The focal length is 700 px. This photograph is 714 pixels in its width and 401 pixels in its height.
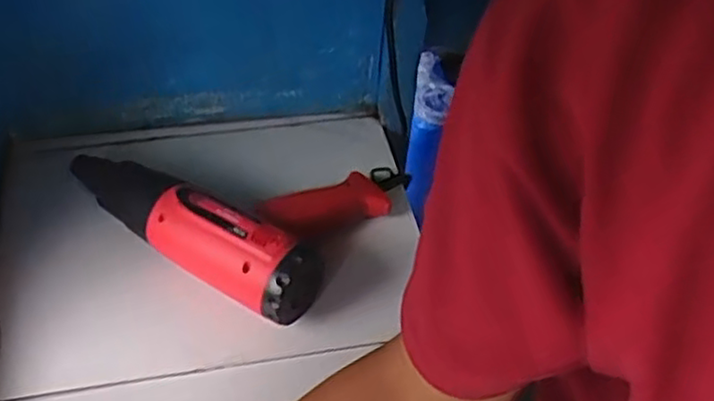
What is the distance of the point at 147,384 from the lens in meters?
0.57

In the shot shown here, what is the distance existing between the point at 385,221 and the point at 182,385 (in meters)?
0.25

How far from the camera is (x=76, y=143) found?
2.579ft

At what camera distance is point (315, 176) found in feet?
2.68

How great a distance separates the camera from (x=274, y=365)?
59.8 cm

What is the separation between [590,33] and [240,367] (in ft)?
1.48

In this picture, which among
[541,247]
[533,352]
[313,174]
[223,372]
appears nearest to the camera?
[541,247]

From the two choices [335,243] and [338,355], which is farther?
[335,243]

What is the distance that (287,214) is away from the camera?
0.67 meters

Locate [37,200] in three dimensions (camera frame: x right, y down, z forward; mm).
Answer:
(-350, 0, 768)

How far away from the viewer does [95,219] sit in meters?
0.78

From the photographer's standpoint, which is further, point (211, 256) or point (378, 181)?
point (378, 181)

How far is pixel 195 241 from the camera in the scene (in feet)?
2.00

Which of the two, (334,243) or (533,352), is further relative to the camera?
(334,243)

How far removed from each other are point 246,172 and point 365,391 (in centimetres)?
42.7

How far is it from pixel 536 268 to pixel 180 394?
14.88 inches

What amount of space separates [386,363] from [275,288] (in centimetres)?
16.5

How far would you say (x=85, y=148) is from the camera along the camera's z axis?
0.79 meters

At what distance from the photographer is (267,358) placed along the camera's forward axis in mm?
599

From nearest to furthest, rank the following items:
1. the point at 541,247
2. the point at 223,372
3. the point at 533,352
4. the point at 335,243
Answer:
the point at 541,247
the point at 533,352
the point at 223,372
the point at 335,243

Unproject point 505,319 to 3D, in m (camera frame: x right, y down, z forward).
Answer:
(0.069, 0.055, 0.325)

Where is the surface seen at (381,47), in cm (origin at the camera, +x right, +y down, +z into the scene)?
(2.8, -17.2, 79.1)

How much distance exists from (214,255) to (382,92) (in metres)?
0.32
